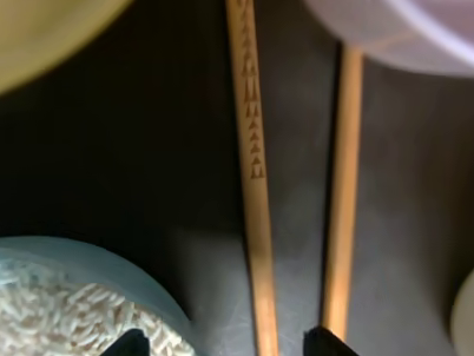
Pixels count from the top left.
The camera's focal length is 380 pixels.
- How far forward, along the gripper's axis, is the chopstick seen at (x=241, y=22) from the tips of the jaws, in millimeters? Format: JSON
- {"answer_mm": 48}
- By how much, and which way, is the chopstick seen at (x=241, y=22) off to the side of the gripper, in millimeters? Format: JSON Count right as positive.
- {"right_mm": 6}
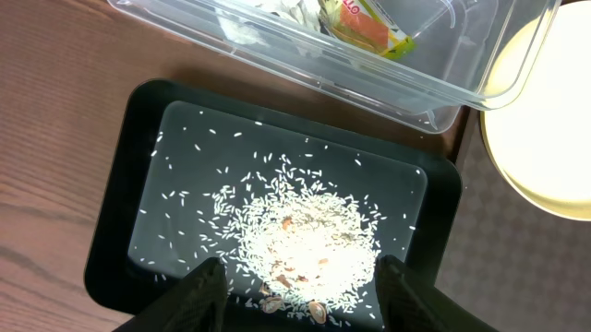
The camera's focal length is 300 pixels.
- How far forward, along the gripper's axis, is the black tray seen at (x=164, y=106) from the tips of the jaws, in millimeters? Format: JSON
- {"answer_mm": 190}
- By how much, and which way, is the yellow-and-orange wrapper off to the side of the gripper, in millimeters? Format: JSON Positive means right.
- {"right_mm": 50}
